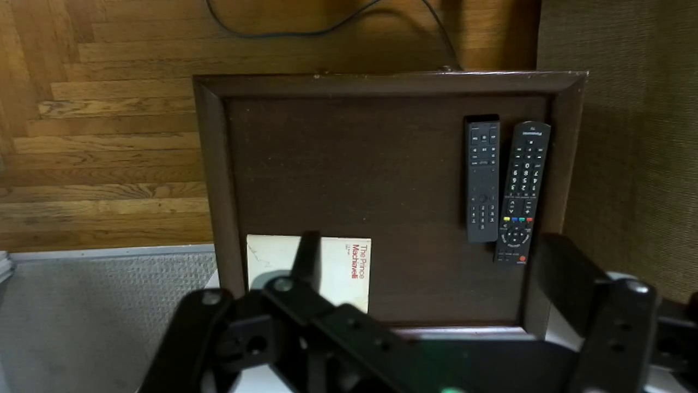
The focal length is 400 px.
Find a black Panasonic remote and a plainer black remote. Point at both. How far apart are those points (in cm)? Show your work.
Black Panasonic remote: at (524, 191), depth ≈ 55.6 cm
Plainer black remote: at (482, 177), depth ≈ 55.5 cm
Gap in the image plane ≈ 6.1 cm
Depth gap = 55.6 - 55.5 = 0.1 cm
Straight-line distance = sqrt(gap in the image plane^2 + depth gap^2) = sqrt(6.1^2 + 0.1^2) = 6.1 cm
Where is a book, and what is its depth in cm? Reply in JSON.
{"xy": [341, 267], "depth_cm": 62.2}
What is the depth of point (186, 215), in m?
1.325
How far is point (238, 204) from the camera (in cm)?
59.2
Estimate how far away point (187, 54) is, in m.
1.158
